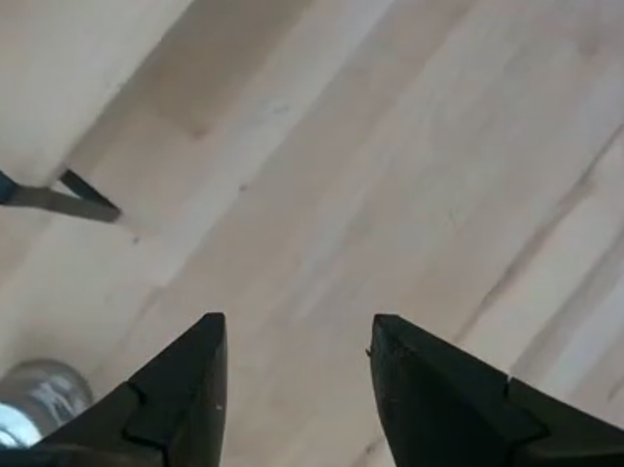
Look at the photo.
Say whether the spot at pixel (613,413) is located less than 26cm from the camera that shot this.
[A] Yes
[B] No
B

Say whether the spot at pixel (392,97) is located less than 70cm from the camera that shot this.
[A] No
[B] Yes
B

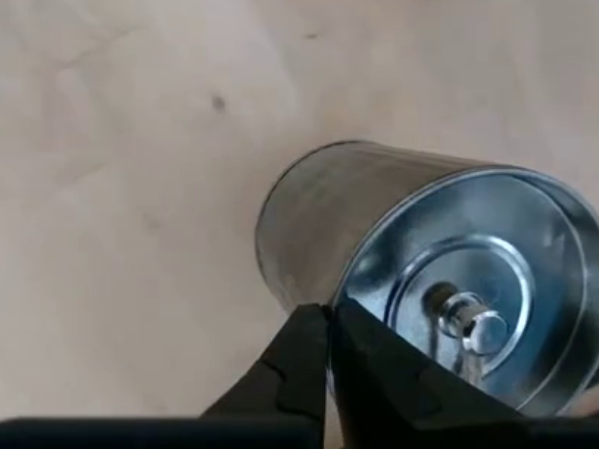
Say whether the spot at pixel (214,209) is located less than 10cm from the camera that shot this.
[A] Yes
[B] No
B

Say whether the spot at pixel (68,5) is located less than 40cm from the camera that shot this.
[A] Yes
[B] No
A

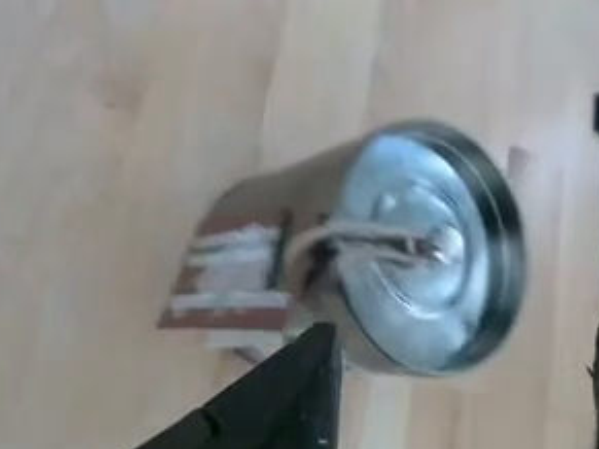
Say whether the spot at pixel (571,15) is located less than 21cm from the camera that shot this.
[A] No
[B] Yes
A

Say whether the spot at pixel (64,301) is located less than 14cm from the camera that shot this.
[A] Yes
[B] No
B

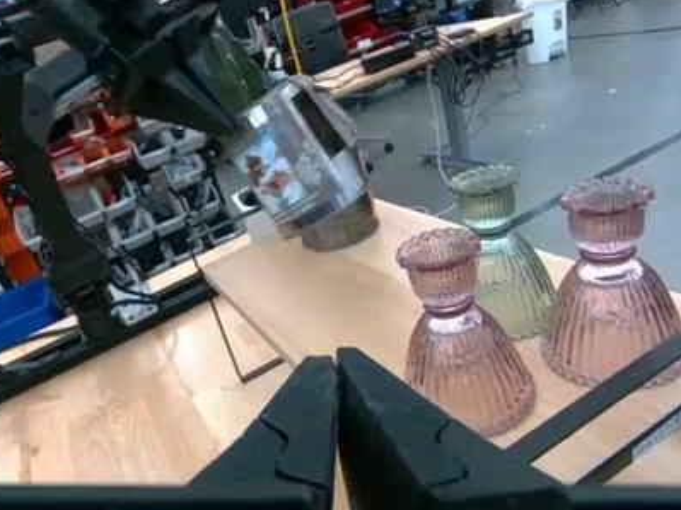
Say whether the spot at pixel (93,432) is located less than 90cm from the camera that shot this.
[A] Yes
[B] No
A

Say whether the spot at pixel (12,79) is located less than 80cm from the camera that shot this.
[A] No
[B] Yes
B

